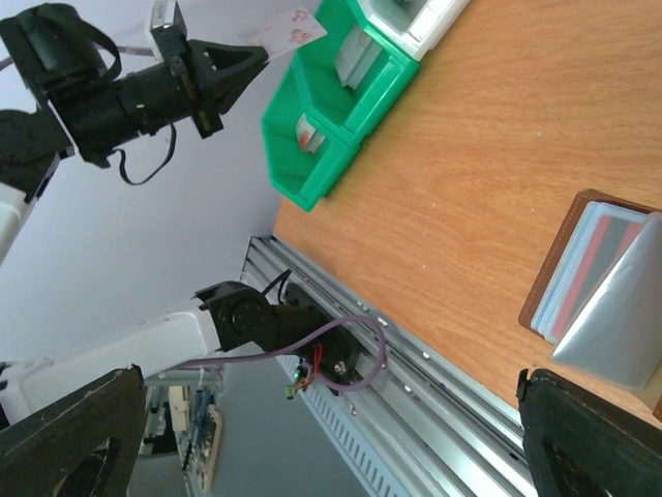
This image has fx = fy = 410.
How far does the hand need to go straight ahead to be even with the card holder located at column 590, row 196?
18.8 cm
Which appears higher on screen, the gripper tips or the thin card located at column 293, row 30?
the thin card located at column 293, row 30
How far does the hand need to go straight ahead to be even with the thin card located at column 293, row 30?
43.3 cm
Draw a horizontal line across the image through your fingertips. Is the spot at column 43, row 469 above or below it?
below
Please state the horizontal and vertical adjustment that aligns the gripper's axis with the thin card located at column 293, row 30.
4.3 cm to the left and 9.1 cm up
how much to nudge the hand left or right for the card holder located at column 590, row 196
17.3 cm to the right
